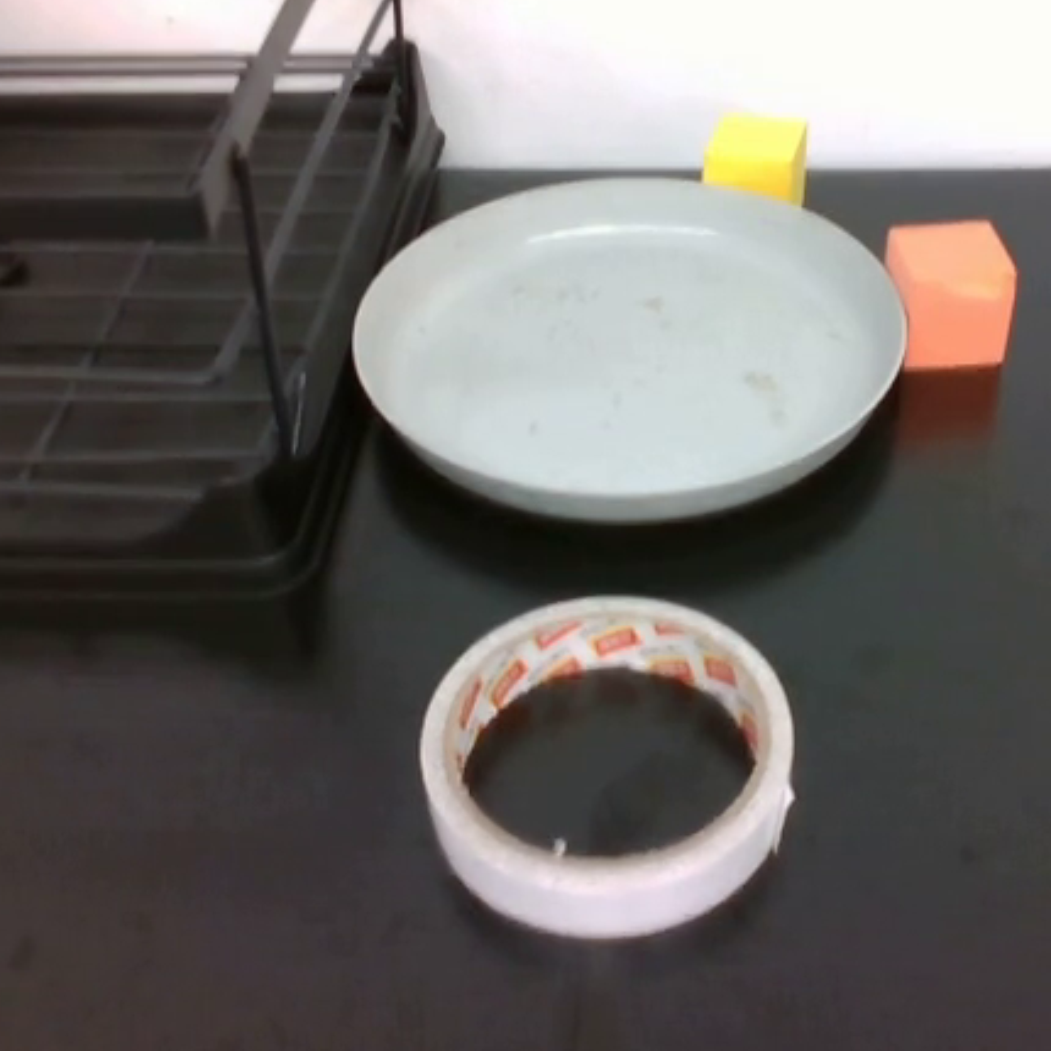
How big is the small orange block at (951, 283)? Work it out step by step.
Real span ≈ 5.1 cm
Opposite edges: (947, 222), (958, 366)
Apparent span = √((958 - 947)² + (366 - 222)²) = 144 px
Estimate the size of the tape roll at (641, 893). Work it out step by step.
Real span ≈ 9.0 cm
Opposite edges: (424, 767), (790, 767)
Apparent span = 790 - 424 = 366 px
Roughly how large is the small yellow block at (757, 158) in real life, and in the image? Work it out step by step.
Real span ≈ 3.7 cm
Opposite edges: (707, 153), (802, 163)
Apparent span = √((802 - 707)² + (163 - 153)²) = 96 px
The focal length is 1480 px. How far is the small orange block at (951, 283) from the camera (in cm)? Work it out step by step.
Distance from the camera = focal length · real span / apparent span = 1480 · 5.1 / 144 = 52.4 cm
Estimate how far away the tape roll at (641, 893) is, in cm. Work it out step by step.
Distance from the camera = focal length · real span / apparent span = 1480 · 9.0 / 366 = 36.4 cm
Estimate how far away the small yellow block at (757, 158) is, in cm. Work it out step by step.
Distance from the camera = focal length · real span / apparent span = 1480 · 3.7 / 96 = 57.0 cm
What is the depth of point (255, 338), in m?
0.524
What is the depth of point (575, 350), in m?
0.527
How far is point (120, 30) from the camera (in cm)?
65.9
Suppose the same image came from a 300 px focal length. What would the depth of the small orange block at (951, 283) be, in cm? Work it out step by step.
Distance from the camera = focal length · real span / apparent span = 300 · 5.1 / 144 = 10.6 cm
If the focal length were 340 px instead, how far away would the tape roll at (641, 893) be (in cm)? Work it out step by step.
Distance from the camera = focal length · real span / apparent span = 340 · 9.0 / 366 = 8.4 cm
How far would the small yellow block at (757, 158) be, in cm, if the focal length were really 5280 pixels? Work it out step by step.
Distance from the camera = focal length · real span / apparent span = 5280 · 3.7 / 96 = 203.5 cm
